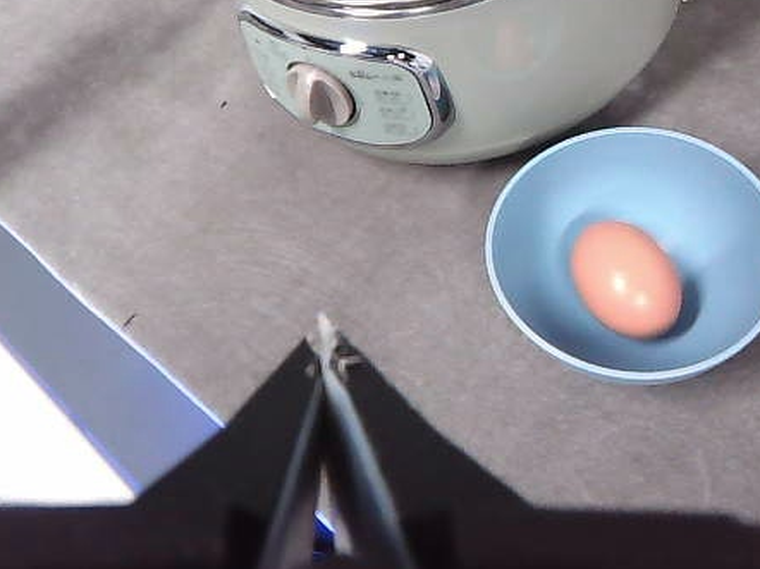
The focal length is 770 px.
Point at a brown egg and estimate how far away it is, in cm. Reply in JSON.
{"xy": [625, 279], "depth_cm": 34.4}
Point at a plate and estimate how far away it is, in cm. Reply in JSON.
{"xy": [537, 210], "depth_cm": 37.3}
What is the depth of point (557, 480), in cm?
34.5
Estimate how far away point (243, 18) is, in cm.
38.8
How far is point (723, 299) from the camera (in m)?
0.338
